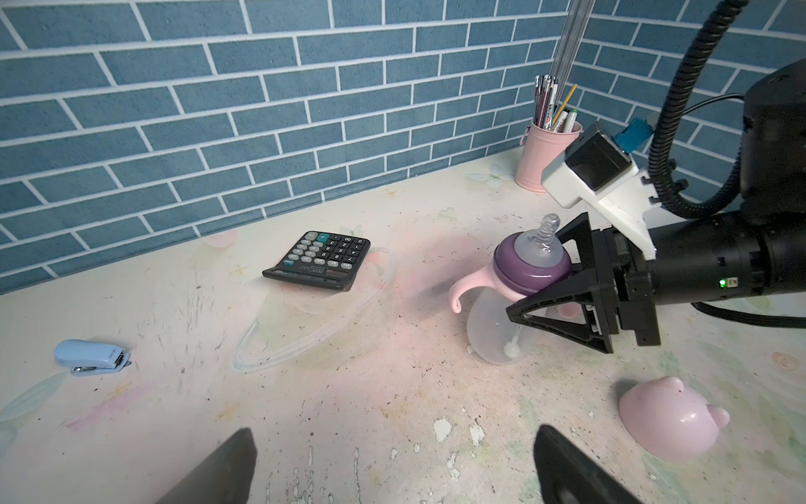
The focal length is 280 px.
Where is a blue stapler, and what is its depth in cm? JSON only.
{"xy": [88, 358], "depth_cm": 31.0}
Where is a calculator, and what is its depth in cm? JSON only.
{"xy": [325, 256], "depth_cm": 43.3}
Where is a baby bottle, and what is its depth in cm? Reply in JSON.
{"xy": [530, 263], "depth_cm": 23.5}
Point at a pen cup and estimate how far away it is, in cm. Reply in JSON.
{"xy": [544, 142], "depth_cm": 55.0}
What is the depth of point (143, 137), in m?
0.409
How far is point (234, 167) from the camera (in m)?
0.492
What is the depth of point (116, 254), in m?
0.467
